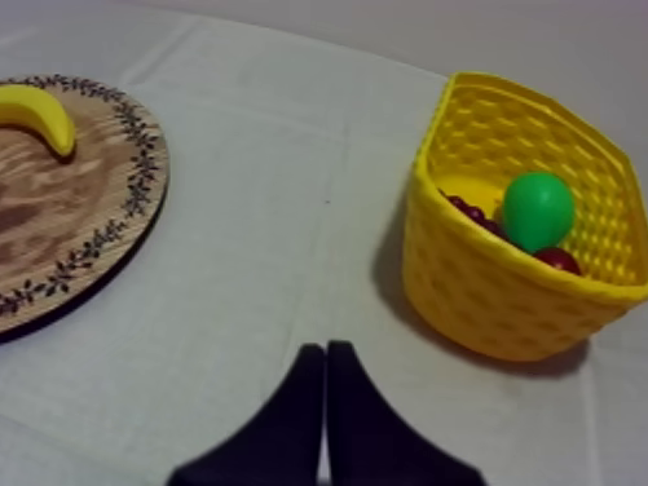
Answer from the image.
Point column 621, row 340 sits 35.7 centimeters from the camera.
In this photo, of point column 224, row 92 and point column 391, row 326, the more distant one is point column 224, row 92.
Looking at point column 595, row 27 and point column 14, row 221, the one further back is point column 595, row 27.
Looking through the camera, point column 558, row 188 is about 38.2 centimeters away.
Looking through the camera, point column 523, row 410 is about 29.8 centimeters away.
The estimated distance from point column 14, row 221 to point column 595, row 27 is 66.2 centimeters.
